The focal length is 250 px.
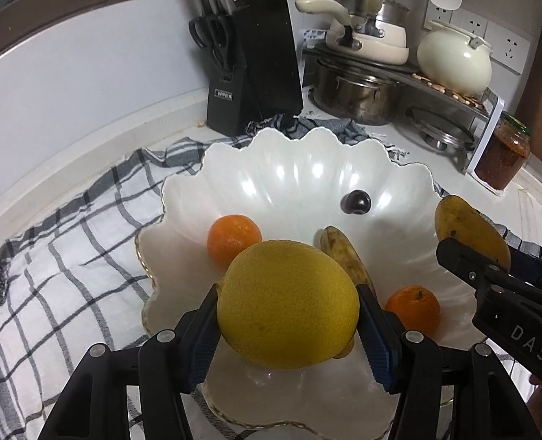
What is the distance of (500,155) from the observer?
0.300 meters

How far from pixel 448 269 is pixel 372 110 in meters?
0.401

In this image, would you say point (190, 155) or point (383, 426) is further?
point (190, 155)

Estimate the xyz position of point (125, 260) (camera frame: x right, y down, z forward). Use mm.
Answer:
(-150, 40, 223)

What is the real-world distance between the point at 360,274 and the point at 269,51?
1.066ft

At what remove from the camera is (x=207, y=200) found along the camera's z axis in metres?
0.229

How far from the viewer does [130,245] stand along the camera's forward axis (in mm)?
236

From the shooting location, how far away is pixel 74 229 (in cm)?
23.8

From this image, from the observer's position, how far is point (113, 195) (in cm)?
28.0

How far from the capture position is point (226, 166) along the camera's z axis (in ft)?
0.796

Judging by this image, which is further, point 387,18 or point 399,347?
point 387,18

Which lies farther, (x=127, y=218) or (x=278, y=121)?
(x=278, y=121)

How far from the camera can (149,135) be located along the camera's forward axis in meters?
0.360

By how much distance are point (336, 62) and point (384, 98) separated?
11.8 cm

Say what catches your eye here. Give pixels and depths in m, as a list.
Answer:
- yellow citrus (288,305): 0.080 m

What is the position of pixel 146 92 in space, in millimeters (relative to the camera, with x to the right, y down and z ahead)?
(-203, -202, 329)

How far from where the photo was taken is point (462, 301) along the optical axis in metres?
0.153

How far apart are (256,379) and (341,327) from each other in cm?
8.8
